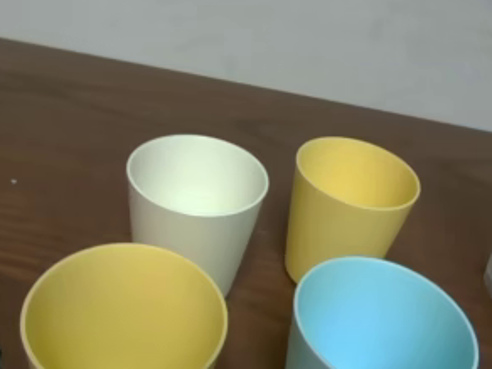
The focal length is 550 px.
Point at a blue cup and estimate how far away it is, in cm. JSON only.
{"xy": [383, 347], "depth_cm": 27.1}
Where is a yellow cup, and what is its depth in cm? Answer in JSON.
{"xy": [354, 184], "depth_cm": 35.8}
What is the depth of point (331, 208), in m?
0.30
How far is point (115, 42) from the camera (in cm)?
59.1
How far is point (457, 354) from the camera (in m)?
0.23
